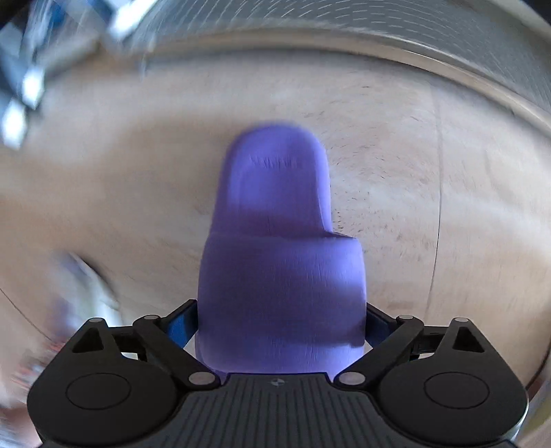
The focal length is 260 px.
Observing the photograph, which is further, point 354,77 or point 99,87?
point 99,87

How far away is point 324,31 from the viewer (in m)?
0.205

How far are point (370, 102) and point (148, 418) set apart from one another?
30.2 cm

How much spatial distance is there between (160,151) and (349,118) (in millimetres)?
218

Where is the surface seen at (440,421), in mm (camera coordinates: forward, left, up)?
(35, -33, -38)

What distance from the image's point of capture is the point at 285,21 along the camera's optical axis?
208 mm

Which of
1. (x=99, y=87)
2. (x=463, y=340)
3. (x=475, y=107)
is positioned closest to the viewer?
(x=463, y=340)

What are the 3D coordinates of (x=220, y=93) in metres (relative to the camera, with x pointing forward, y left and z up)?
(0.265, 0.073, 0.177)

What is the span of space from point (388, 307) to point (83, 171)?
0.436m

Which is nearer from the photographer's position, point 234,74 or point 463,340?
point 463,340

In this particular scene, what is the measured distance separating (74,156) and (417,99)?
0.503 m

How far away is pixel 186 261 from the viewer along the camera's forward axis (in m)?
0.246

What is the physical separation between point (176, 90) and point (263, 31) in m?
0.140

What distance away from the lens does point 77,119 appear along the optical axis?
1.024 feet

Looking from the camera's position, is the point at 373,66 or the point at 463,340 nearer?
the point at 463,340

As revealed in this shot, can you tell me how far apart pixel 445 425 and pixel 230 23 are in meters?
0.361

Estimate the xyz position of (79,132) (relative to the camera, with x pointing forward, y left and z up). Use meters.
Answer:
(0.305, 0.346, 0.183)

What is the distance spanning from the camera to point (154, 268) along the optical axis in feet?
0.824

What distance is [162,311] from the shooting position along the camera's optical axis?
24.4cm

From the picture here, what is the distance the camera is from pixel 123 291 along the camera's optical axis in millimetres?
255

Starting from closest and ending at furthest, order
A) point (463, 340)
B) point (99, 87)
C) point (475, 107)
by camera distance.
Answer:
point (463, 340) < point (475, 107) < point (99, 87)

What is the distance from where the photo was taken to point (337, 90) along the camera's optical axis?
0.245m

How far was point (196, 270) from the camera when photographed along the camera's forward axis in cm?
24.3
